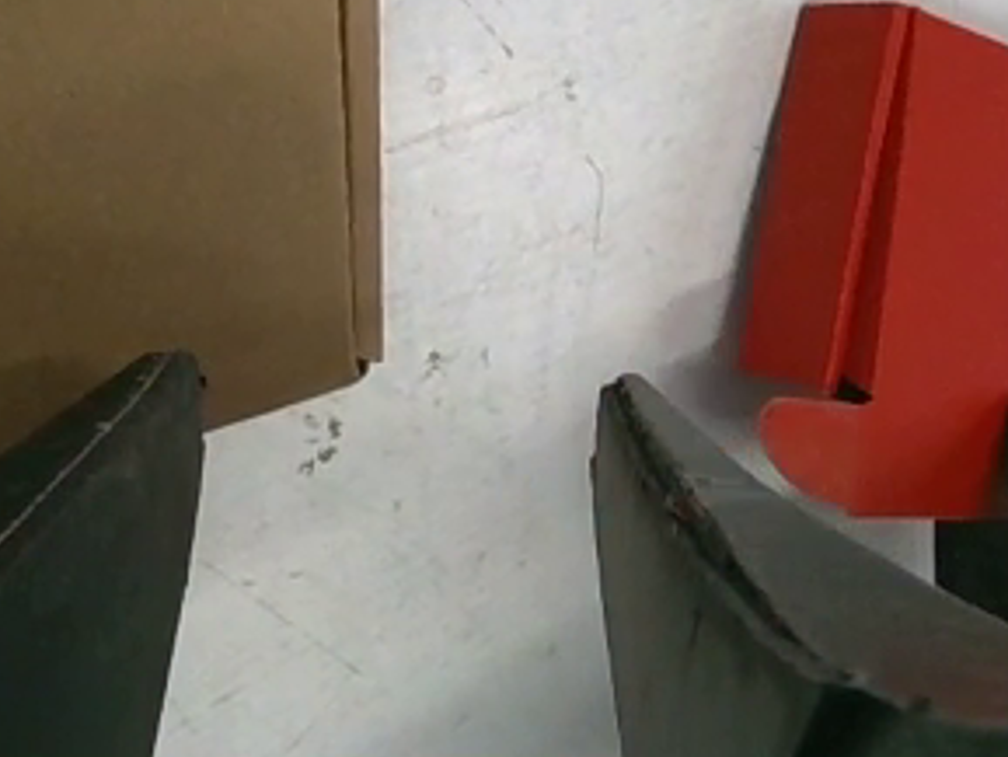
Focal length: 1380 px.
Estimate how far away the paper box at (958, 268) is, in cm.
29.7
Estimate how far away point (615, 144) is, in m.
0.27
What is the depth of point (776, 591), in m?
0.09
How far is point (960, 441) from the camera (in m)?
0.30
